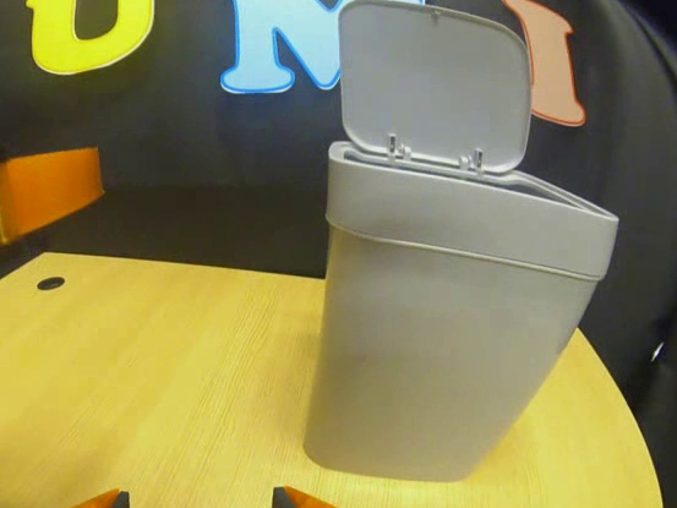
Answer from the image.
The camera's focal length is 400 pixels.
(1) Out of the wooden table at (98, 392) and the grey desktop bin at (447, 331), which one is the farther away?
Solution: The wooden table
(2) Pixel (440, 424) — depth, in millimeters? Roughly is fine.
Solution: 255 millimetres
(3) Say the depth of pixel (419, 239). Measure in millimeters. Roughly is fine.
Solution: 210 millimetres
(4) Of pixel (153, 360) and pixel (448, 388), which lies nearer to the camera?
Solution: Pixel (448, 388)
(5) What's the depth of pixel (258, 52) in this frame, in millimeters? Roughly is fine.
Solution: 543 millimetres
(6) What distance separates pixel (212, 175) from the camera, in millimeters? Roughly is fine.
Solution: 628 millimetres
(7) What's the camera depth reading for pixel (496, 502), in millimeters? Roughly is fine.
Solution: 261 millimetres
